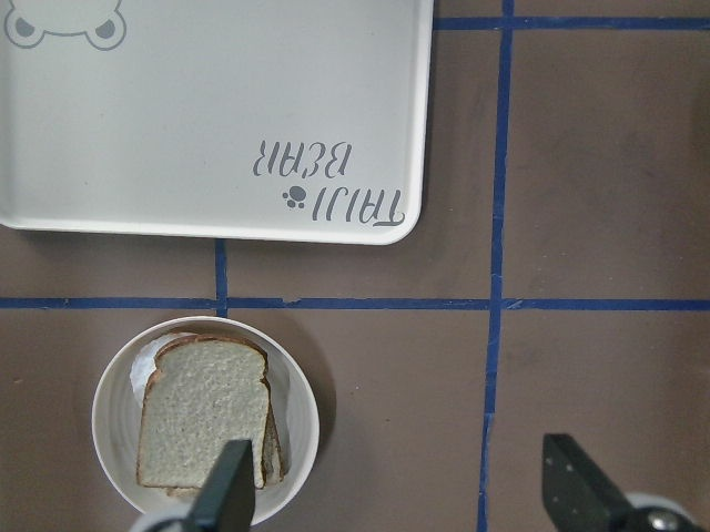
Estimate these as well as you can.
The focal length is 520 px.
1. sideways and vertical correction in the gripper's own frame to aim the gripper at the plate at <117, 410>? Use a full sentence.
To line the gripper up with the plate at <117, 410> in its own frame, it should move 23 cm left and 10 cm down.
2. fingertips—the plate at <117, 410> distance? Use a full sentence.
Measured from the fingertips, the plate at <117, 410> is 38 cm away.
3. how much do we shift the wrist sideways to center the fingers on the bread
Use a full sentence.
The lateral shift required before the jaws line up with the bread is 14 cm left.
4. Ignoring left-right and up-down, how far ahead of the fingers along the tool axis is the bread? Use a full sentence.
The remaining forward travel before the fingers are even with the bread is 26 cm.
